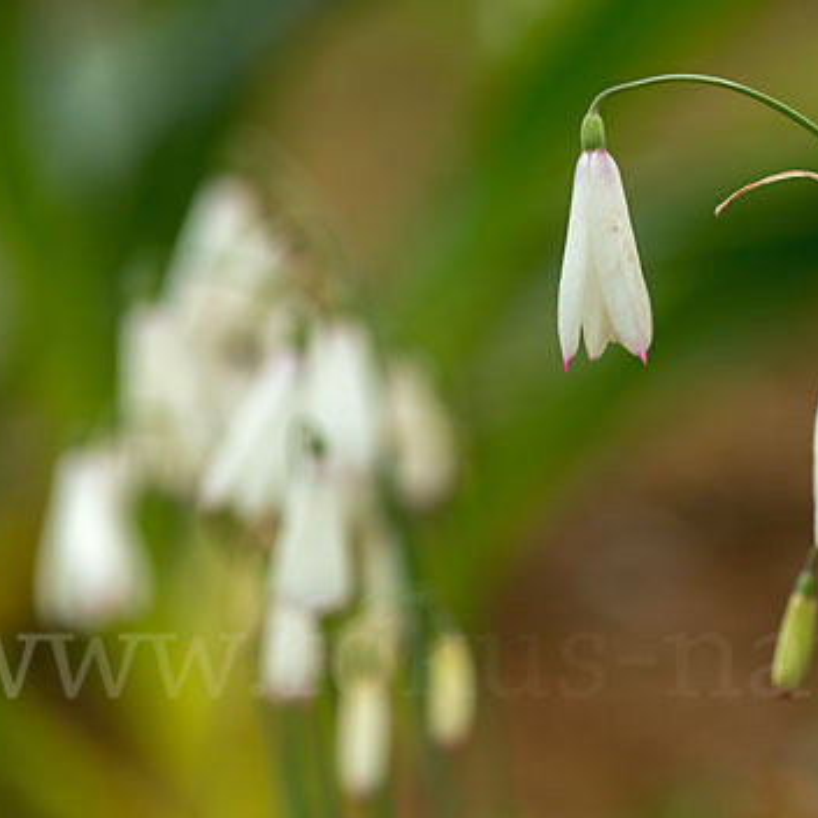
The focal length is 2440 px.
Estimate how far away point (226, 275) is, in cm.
30.2
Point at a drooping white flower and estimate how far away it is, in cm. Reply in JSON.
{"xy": [600, 263], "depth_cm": 20.2}
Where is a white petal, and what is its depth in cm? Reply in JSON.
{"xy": [577, 266], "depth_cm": 20.2}
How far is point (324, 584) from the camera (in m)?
0.242
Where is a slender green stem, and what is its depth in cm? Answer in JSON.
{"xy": [747, 94], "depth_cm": 18.8}
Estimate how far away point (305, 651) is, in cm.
25.9
